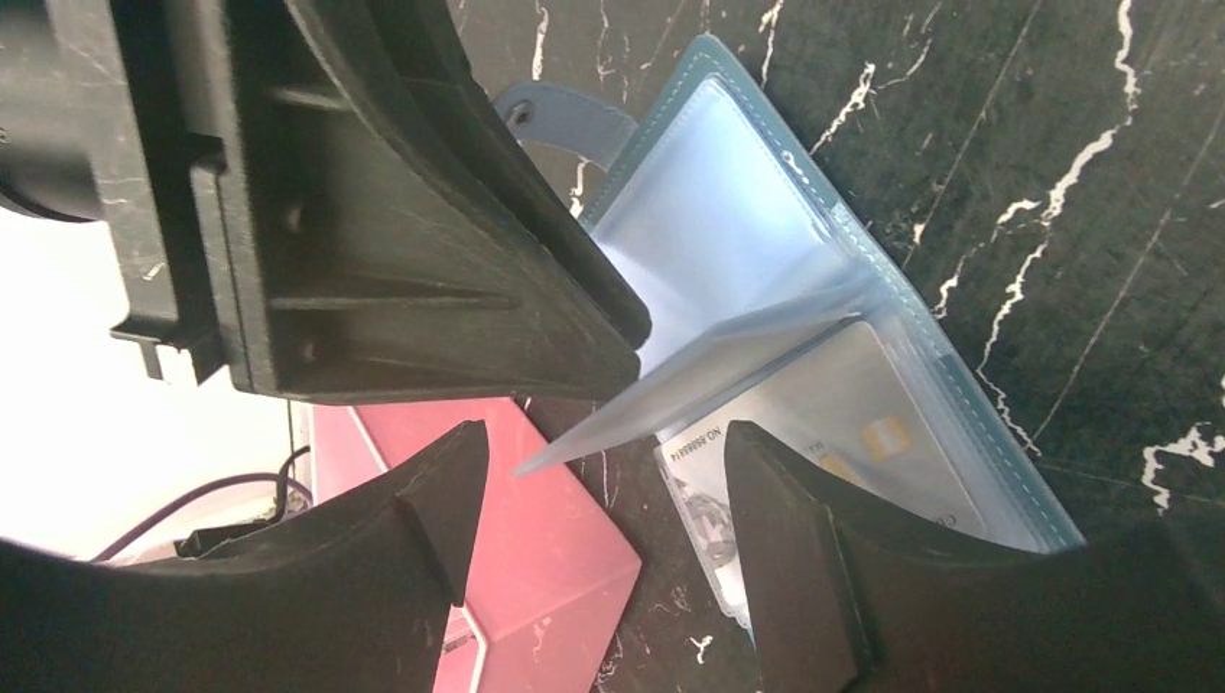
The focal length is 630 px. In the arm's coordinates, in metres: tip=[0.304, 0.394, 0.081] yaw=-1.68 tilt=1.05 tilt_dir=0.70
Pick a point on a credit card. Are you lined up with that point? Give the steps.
Credit card: pixel (853, 433)
Where the gripper would land, going straight down: (713, 391)
Gap right in the image ≈ 0.034 m
Gap up in the image ≈ -0.007 m
Image right, in the arm's axes = (cos(yaw), sin(yaw)) = (cos(-1.68), sin(-1.68)) = (-0.109, -0.994)
Image up, in the arm's axes = (-sin(yaw), cos(yaw)) = (0.994, -0.109)
Move = gap right * image right + gap up * image up = 0.034 * (-0.109, -0.994) + (-0.007) * (0.994, -0.109) = (-0.011, -0.033) m
New position = tip + move = (0.304, 0.394) + (-0.011, -0.033) = (0.293, 0.361) m
Length of the move = sqrt((-0.011)^2 + (-0.033)^2) = 0.035 m
Lined up (within 0.02 m)? 0.035 >= 0.02, so no
